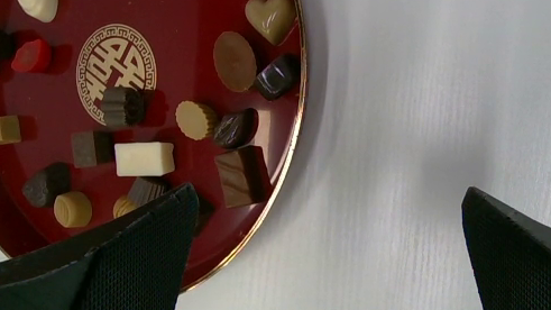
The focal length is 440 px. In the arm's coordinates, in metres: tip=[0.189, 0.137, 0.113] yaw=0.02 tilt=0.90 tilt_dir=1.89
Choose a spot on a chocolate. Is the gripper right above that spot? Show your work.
Chocolate: pixel (144, 158)
Spot straight below the gripper: (393, 172)
Gap right in the image ≈ -0.153 m
Gap up in the image ≈ 0.004 m
Image right, in the arm's axes = (cos(yaw), sin(yaw)) = (cos(0.02), sin(0.02)) = (1.000, 0.020)
Image up, in the arm's axes = (-sin(yaw), cos(yaw)) = (-0.020, 1.000)
Move = gap right × image right + gap up × image up = -0.153 × (1.000, 0.020) + 0.004 × (-0.020, 1.000) = (-0.153, 0.001) m
Target = tip + move = (0.189, 0.137) + (-0.153, 0.001) = (0.036, 0.138) m
Length of the move = √((-0.153)² + 0.001²) = 0.153 m
Lined up (within 0.02 m)? 0.153 ≥ 0.02, so no
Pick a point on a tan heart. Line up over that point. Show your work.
Tan heart: pixel (272, 18)
Spot straight below the gripper: (393, 172)
Gap right in the image ≈ -0.066 m
Gap up in the image ≈ 0.085 m
Image right, in the arm's axes = (cos(yaw), sin(yaw)) = (cos(0.02), sin(0.02)) = (1.000, 0.020)
Image up, in the arm's axes = (-sin(yaw), cos(yaw)) = (-0.020, 1.000)
Move = gap right × image right + gap up × image up = -0.066 × (1.000, 0.020) + 0.085 × (-0.020, 1.000) = (-0.068, 0.084) m
Target = tip + move = (0.189, 0.137) + (-0.068, 0.084) = (0.121, 0.221) m
Length of the move = √((-0.068)² + 0.084²) = 0.108 m
Lined up before moving (within 0.02 m)? 0.108 ≥ 0.02, so no
